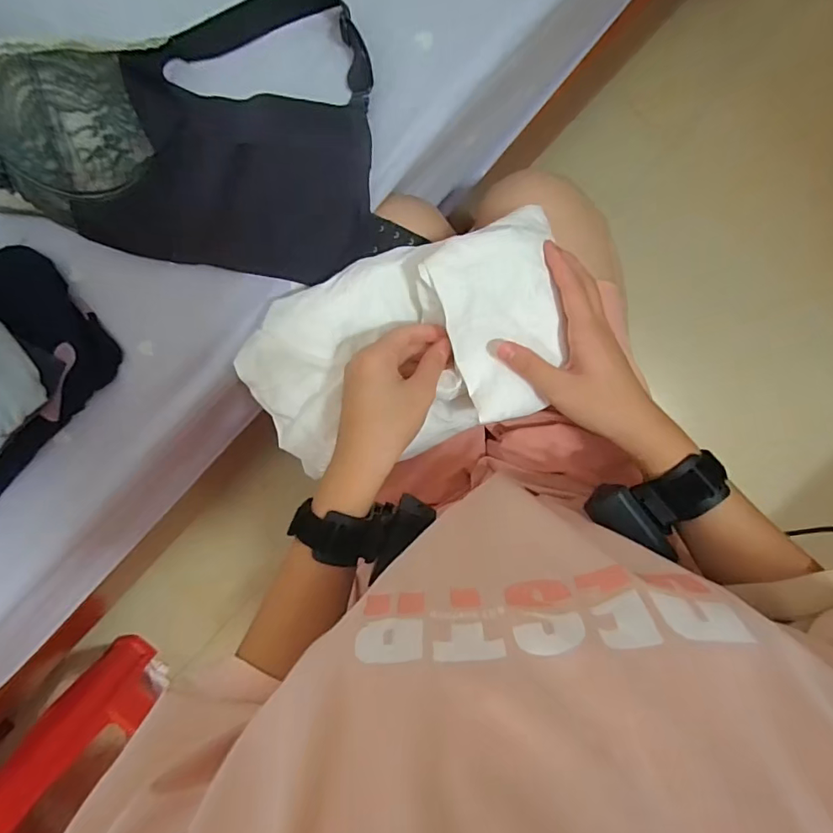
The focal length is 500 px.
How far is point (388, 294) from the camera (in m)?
0.367
